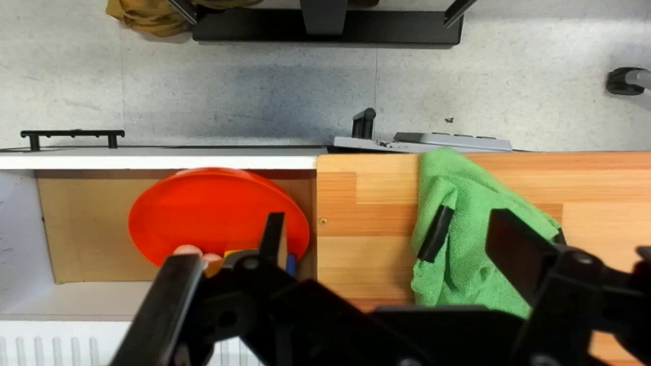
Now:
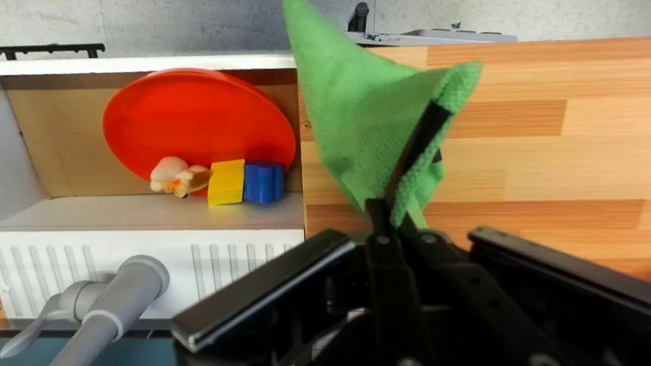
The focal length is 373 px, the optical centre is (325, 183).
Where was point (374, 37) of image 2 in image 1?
[386, 144]
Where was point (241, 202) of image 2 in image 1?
hidden
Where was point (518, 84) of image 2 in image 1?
[518, 189]
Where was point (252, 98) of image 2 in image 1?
[272, 194]
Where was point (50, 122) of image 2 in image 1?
[73, 209]
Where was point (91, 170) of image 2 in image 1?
[105, 256]
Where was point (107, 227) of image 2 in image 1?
[118, 318]
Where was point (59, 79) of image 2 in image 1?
[89, 170]
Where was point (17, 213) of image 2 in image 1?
[25, 300]
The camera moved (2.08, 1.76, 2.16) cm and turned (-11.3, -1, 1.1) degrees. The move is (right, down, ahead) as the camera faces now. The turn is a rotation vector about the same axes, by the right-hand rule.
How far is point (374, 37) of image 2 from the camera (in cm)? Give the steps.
Match in image 1: (386, 144)
Lens distortion: small
With the camera's turn undone = (386, 144) rotated by (11.3, 1, -1.1) degrees = (394, 65)
Parallax in y = 65 − 37 = 28 px
Pixels from centre = 65 − 183 = -118 px
Depth = (focal length × move down − pixels from centre × move ahead) / parallax = (373 × 1.76 − (-118) × 2.16) / 28 = (656.48 − (-254.88)) / 28 = 911.36 / 28 = 32.5 cm
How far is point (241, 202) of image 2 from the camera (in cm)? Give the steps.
Match in image 1: hidden, so can't triangulate
Depth ≈ 42.6 cm
